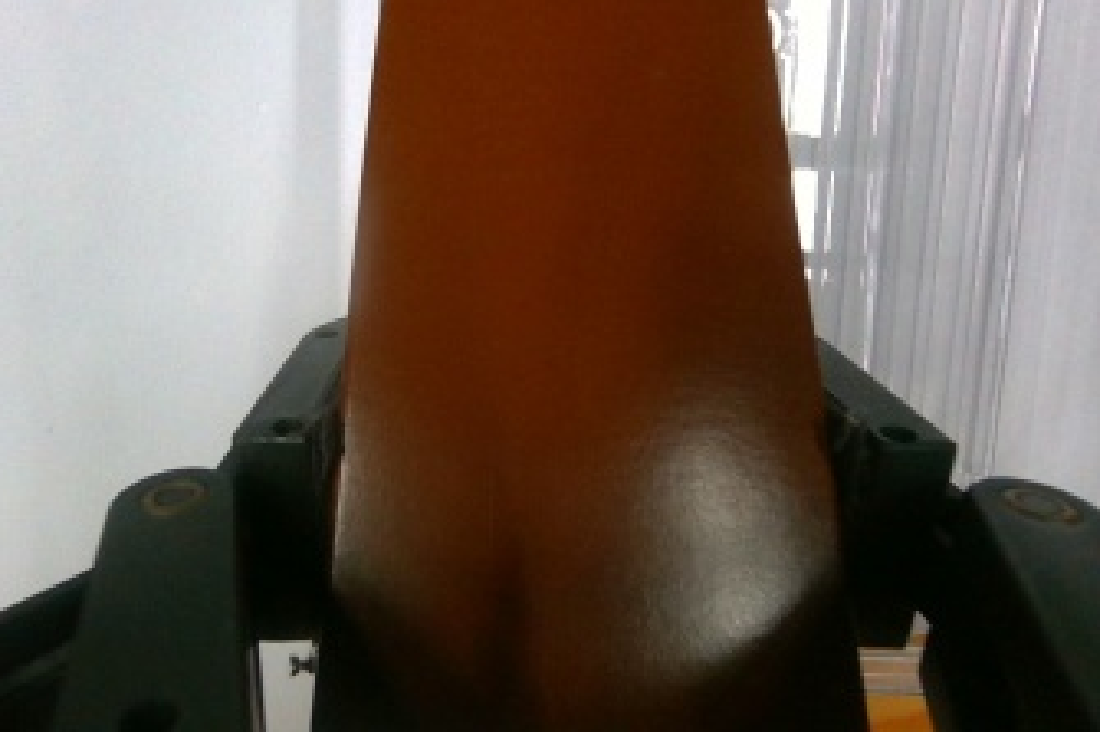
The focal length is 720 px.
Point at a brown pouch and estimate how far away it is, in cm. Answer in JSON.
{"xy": [586, 352], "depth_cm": 7.3}
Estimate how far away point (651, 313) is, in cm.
7.3
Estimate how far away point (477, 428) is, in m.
0.07
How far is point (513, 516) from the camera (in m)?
0.07
